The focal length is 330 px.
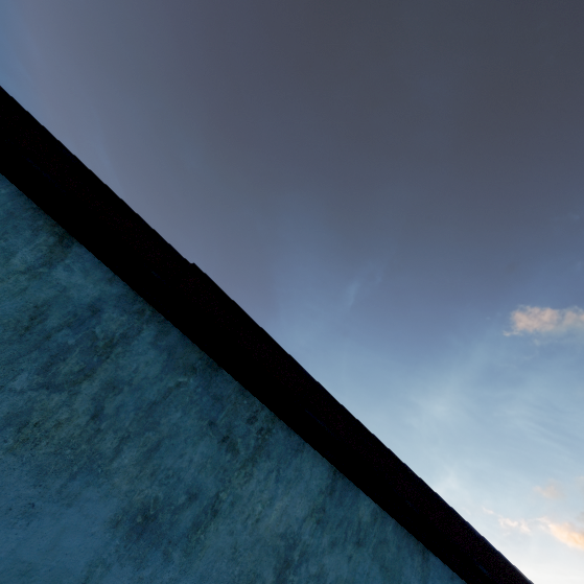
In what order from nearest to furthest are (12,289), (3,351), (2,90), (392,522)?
(3,351) → (12,289) → (2,90) → (392,522)

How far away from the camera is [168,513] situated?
131 centimetres

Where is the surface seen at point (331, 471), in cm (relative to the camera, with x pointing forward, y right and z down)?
(174, 21, 97)

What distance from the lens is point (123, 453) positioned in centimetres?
131

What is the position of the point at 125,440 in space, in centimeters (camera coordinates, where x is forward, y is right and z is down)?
(133, -67, 60)

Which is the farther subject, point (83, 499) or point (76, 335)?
point (76, 335)

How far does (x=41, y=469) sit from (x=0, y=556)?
25cm

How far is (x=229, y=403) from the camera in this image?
1596 mm

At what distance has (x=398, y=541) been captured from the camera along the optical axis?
1794 mm

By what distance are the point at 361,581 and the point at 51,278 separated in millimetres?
2036

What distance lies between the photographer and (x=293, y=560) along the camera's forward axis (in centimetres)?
148

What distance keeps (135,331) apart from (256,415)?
2.30 feet

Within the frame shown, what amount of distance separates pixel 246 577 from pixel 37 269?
1.56m

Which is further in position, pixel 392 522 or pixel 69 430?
pixel 392 522

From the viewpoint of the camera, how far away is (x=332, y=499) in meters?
1.69

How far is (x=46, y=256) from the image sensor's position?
1429 millimetres

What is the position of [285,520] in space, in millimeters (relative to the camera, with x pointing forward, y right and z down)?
(1528, -32, 1084)

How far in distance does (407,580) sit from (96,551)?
5.19 ft

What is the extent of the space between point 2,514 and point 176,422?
1.98ft

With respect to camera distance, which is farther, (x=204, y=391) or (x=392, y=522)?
(x=392, y=522)

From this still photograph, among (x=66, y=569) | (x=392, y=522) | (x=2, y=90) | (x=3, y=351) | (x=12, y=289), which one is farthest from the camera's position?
(x=392, y=522)

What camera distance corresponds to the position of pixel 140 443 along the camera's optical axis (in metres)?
1.35

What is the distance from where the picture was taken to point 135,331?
1.50m
